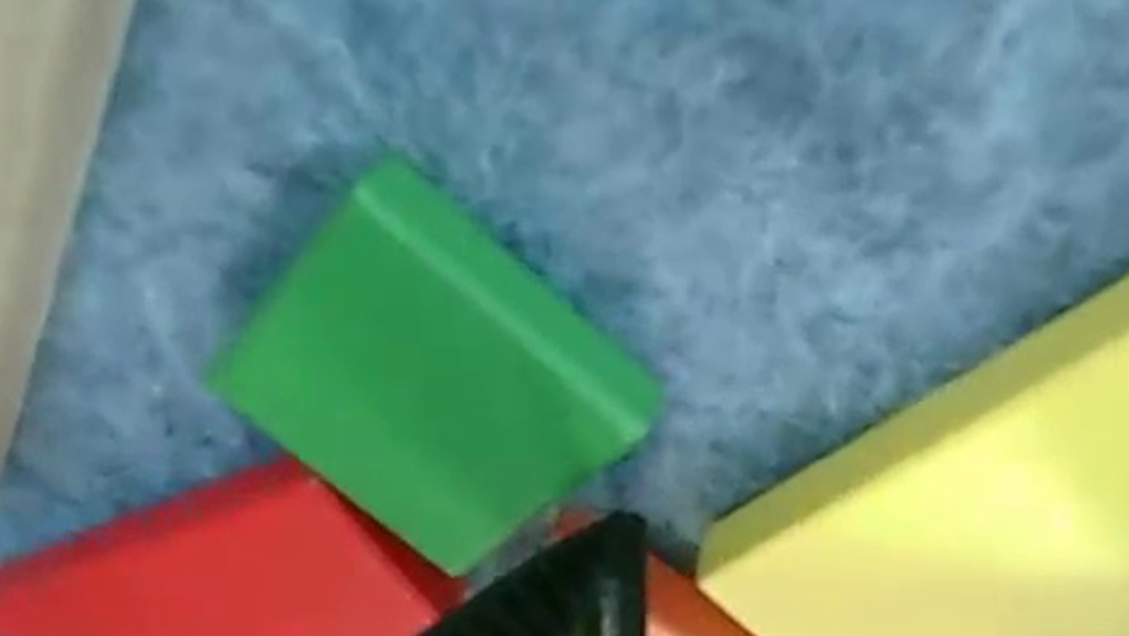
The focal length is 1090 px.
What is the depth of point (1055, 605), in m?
0.114
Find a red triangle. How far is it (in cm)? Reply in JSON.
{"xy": [247, 596], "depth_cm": 13.2}
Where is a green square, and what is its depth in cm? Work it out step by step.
Pixel: (409, 361)
Endpoints: (295, 263), (562, 494)
Span in the image = sqrt((562 - 295)^2 + (494 - 263)^2) = 353 px
True span: about 3.5 cm
Depth = focal length * true span / span in the image = 1090 * 3.5 / 353 = 10.8 cm
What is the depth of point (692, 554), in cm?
13.0
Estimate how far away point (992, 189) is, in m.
0.098
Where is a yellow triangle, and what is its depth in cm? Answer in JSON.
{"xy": [963, 574], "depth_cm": 11.3}
